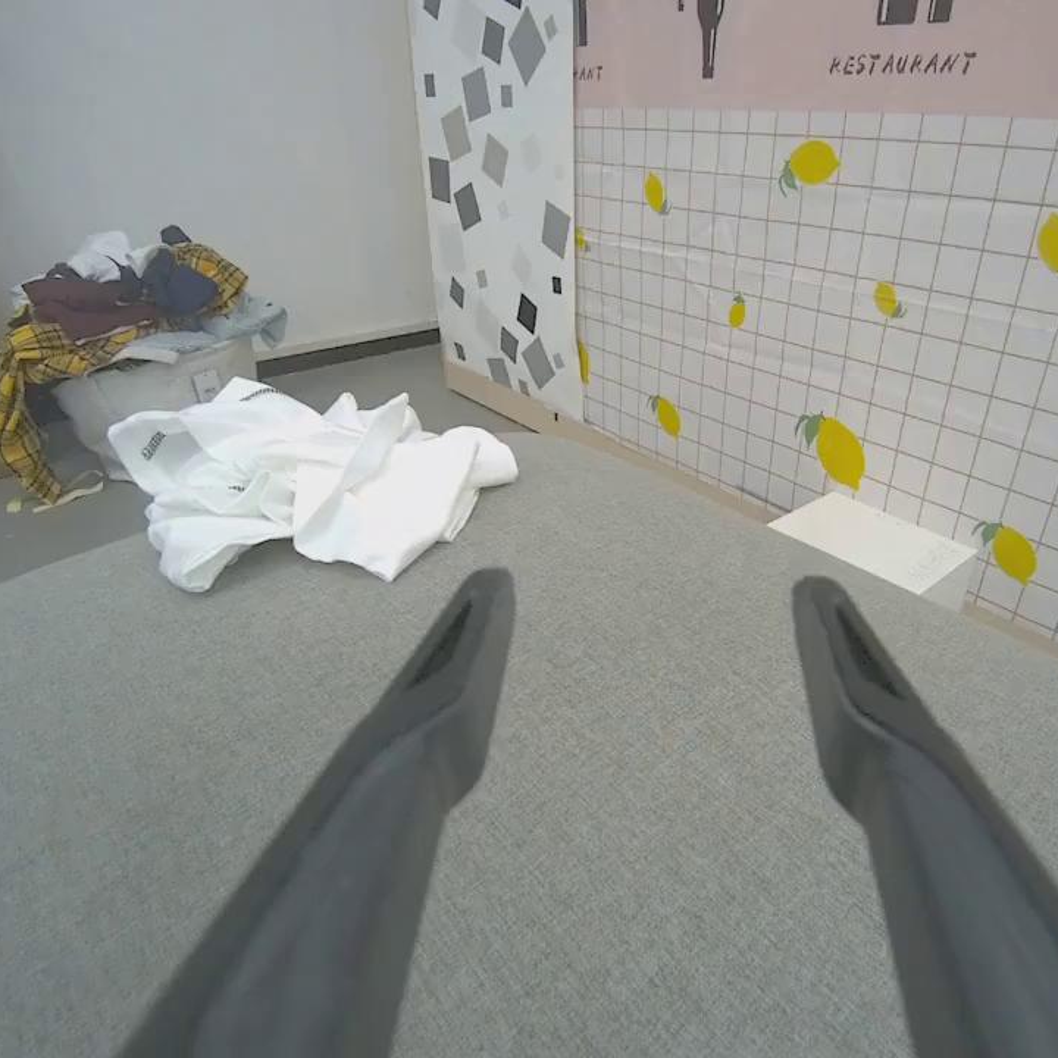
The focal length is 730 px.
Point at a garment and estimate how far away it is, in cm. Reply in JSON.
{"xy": [341, 482], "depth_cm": 45.1}
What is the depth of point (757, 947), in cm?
23.8
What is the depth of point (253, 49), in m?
1.596
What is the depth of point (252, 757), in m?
0.314
